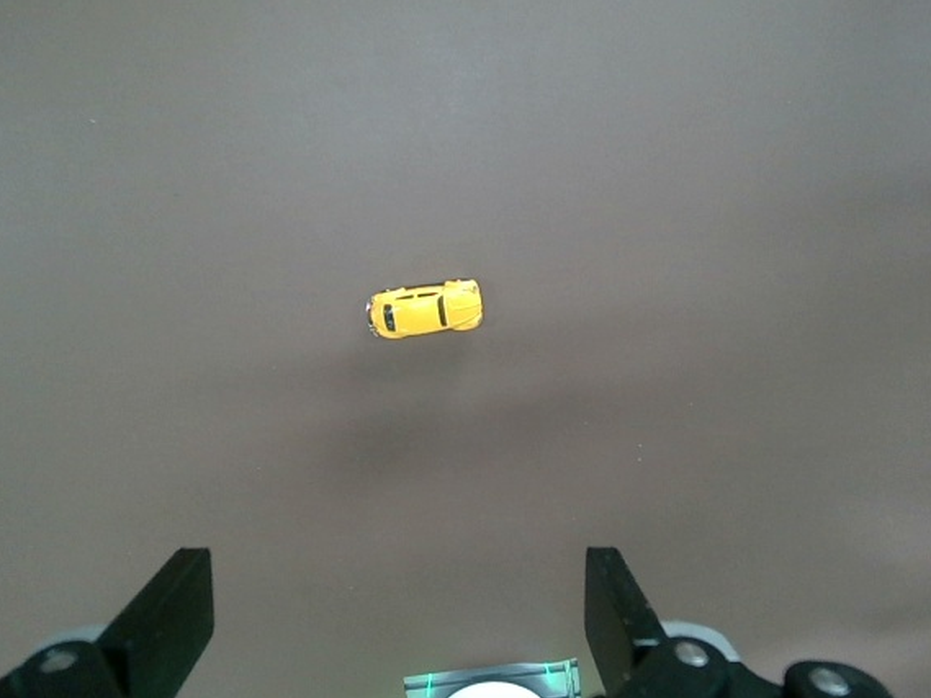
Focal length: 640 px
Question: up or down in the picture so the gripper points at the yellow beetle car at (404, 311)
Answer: up

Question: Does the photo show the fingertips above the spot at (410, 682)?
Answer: yes

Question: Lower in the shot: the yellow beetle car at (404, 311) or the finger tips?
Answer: the finger tips

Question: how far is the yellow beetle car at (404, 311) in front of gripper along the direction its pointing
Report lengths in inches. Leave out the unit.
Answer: 16.9

